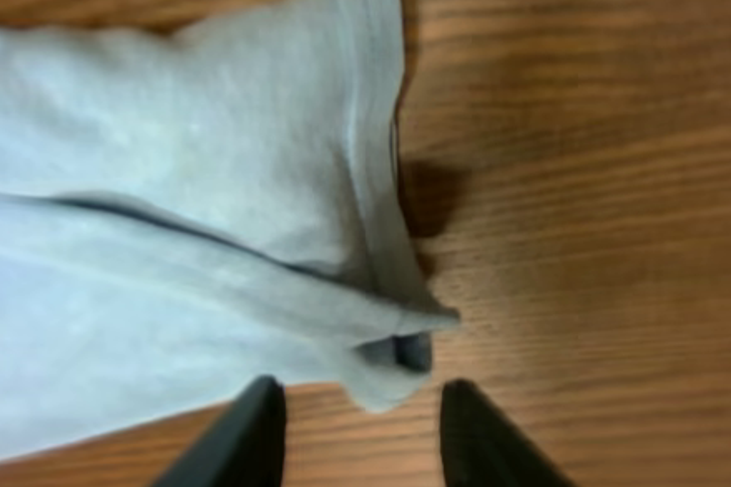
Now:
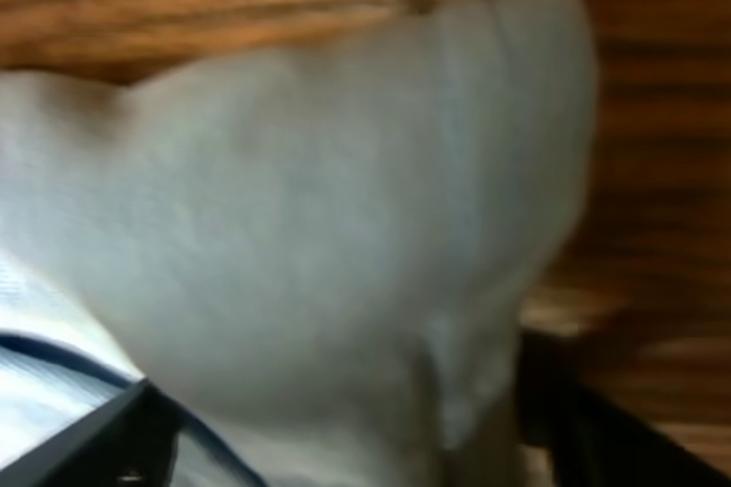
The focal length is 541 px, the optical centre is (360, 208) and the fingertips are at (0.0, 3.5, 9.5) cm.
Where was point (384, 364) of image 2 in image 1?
[323, 154]
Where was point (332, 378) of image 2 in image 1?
[298, 157]
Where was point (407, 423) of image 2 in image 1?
[337, 189]
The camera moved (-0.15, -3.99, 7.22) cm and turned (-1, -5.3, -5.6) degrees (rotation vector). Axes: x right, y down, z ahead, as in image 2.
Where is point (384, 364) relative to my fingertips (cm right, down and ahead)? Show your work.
Match in image 1: (323, 154)
Lens distortion: small
Without the rotation = (323, 154) rotated by (1, 5.3, 5.6) degrees = (379, 144)
Parallax in y = 144 − 364 = -220 px
Pixels from centre = 144 − 208 = -64 px
Depth = (focal length × move down − pixels from centre × move ahead) / parallax = (541 × (-3.99) − (-64) × 7.22) / (-220) = (-2158.59 − (-462.08)) / (-220) = -1696.51 / (-220) = 7.7 cm
Right of the camera = (x − centre x) × depth / focal length = (384 − 360) × 7.7 / 541 = 0.3 cm
Down from the camera = (y − centre y) × depth / focal length = (364 − 208) × 7.7 / 541 = 2.2 cm
Offset = (right, down, depth) − fingertips = (0.3, 2.2, 7.7) − (0.0, 3.5, 9.5) = (0.3, -1.3, -1.8) cm
Would closing now pinch that exact spot? no
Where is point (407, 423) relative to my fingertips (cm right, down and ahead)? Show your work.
Match in image 1: (337, 189)
Lens distortion: small
Without the rotation = (337, 189) rotated by (1, 5.3, 5.6) degrees = (389, 180)
Parallax in y = 180 − 423 = -243 px
Pixels from centre = 180 − 208 = -28 px
Depth = (focal length × move down − pixels from centre × move ahead) / parallax = (541 × (-3.99) − (-28) × 7.22) / (-243) = (-2158.59 − (-202.16)) / (-243) = -1956.43 / (-243) = 8.1 cm
Right of the camera = (x − centre x) × depth / focal length = (407 − 360) × 8.1 / 541 = 0.7 cm
Down from the camera = (y − centre y) × depth / focal length = (423 − 208) × 8.1 / 541 = 3.2 cm
Offset = (right, down, depth) − fingertips = (0.7, 3.2, 8.1) − (0.0, 3.5, 9.5) = (0.7, -0.3, -1.4) cm
Would closing now pinch that exact spot? yes
